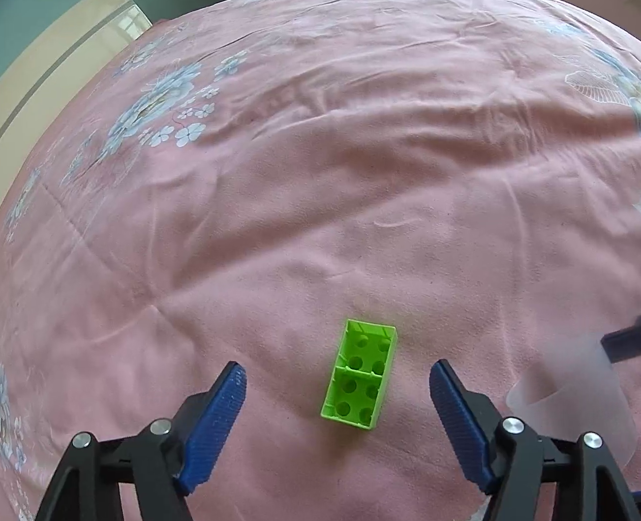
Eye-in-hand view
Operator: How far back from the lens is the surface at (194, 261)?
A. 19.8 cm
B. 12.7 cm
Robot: A
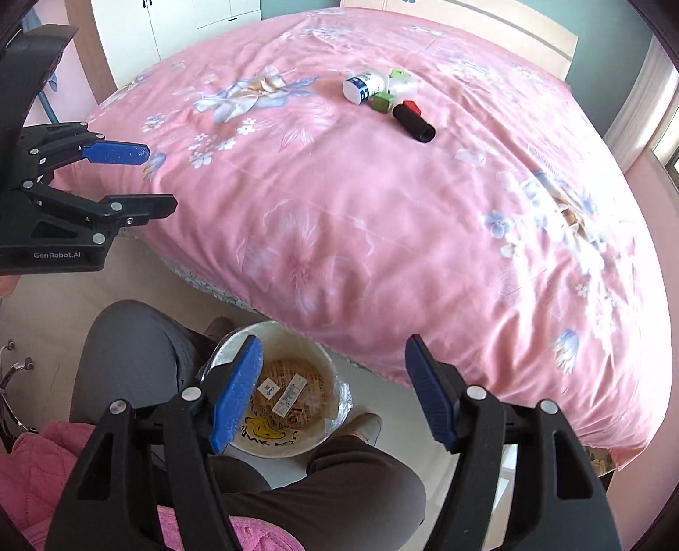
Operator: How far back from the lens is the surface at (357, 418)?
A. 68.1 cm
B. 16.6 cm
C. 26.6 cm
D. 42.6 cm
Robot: A
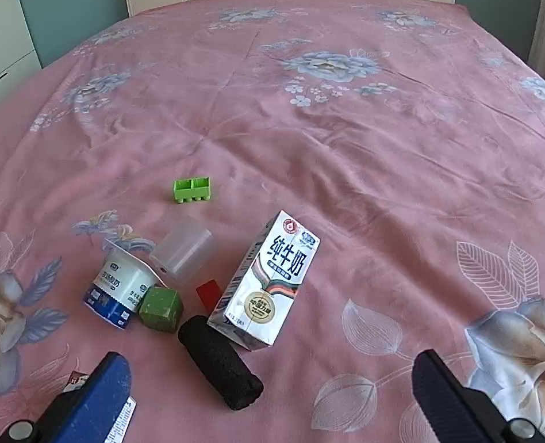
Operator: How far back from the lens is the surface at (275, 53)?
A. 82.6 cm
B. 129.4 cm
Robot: A
